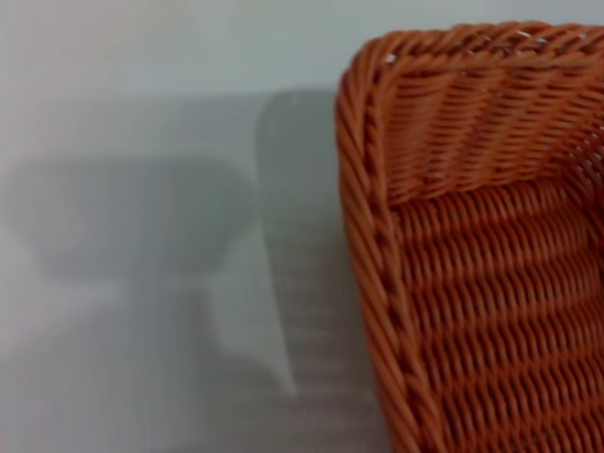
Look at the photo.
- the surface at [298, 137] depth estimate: 301 mm
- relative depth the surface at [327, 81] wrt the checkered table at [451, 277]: not in the image
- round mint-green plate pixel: no round mint-green plate in view
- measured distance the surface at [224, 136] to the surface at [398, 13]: 132 mm
